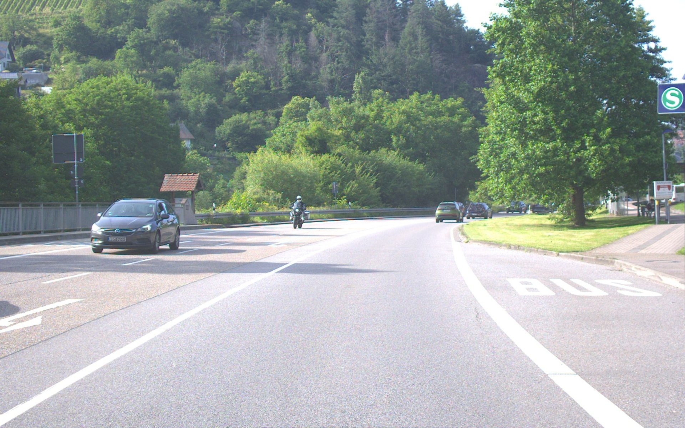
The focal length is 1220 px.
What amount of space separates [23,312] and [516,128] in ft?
159

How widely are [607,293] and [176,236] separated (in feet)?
53.9

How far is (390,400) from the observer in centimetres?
946

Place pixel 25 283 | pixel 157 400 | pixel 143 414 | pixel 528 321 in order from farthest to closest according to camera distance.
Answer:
pixel 25 283 > pixel 528 321 > pixel 157 400 > pixel 143 414

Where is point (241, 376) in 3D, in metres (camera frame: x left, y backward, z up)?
(0.86, -10.64, -1.44)

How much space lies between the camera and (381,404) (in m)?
9.29

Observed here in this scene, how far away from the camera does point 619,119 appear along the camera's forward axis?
6328 cm

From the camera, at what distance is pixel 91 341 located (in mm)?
12999

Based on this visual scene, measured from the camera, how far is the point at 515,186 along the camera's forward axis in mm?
61255

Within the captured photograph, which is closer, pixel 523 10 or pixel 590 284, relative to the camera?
pixel 590 284

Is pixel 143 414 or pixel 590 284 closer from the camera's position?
pixel 143 414

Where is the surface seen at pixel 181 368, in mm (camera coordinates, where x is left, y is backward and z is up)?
(1445, -11089, -1428)

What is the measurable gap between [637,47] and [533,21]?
5.43 metres

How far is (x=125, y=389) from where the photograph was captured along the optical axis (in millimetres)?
9861

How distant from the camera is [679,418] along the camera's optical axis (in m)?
8.70

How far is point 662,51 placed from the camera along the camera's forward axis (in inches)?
2825

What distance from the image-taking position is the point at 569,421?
855 cm

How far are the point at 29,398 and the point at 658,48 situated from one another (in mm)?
67216

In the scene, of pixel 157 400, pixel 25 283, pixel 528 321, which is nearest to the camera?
pixel 157 400

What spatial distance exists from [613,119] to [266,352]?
51562mm

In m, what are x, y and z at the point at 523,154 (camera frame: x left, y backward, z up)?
(-9.26, -61.70, 2.76)

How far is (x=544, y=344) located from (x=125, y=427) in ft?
20.2

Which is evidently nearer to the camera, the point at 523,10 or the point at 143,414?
the point at 143,414
